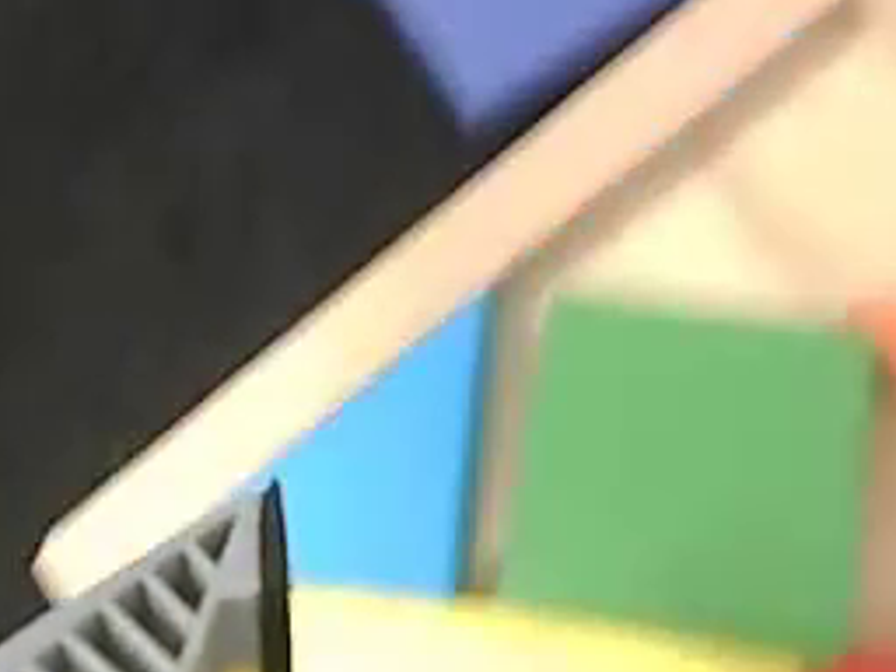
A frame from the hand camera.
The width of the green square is 36 millimetres.
